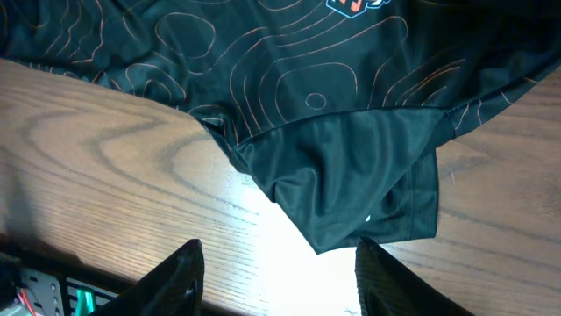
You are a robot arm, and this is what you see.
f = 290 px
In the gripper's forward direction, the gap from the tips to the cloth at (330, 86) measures 0.153 m.
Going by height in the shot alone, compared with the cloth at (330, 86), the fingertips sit lower.
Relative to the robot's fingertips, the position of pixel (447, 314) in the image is lower.
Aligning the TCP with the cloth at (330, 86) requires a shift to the right.
